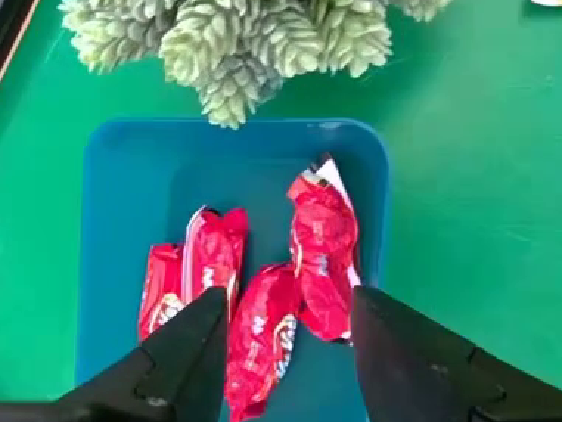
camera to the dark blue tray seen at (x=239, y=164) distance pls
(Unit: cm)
25.2
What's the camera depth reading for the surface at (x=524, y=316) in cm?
22.8
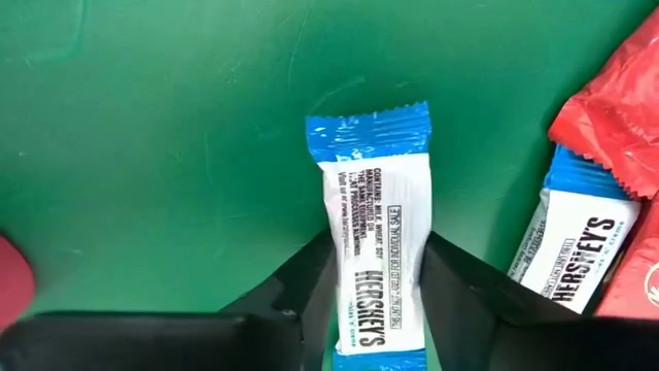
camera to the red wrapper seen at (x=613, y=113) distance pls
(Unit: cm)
8.3
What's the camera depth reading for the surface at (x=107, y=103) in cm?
8.7
